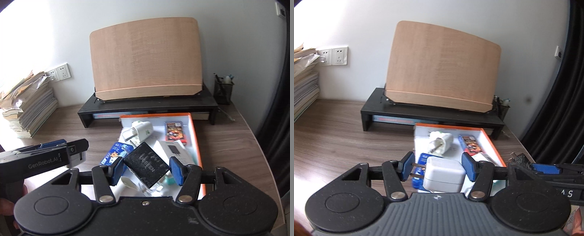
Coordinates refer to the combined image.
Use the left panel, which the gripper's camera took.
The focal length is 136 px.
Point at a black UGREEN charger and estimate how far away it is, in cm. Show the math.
Location: (147, 164)
Opposite edges: (132, 150), (159, 179)
Size in pixels = sqrt((159 - 132)^2 + (179 - 150)^2) = 40 px
True size: about 4.0 cm
Depth = focal length * true size / size in pixels = 136 * 4.0 / 40 = 13.6 cm
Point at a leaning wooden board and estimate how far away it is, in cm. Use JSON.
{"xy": [145, 63], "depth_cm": 41.2}
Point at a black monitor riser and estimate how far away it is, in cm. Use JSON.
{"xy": [148, 107], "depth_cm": 41.0}
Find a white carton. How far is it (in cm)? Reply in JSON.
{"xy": [176, 150], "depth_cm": 28.0}
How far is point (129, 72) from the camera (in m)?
0.433
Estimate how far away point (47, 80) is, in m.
0.599
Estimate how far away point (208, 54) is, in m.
0.455
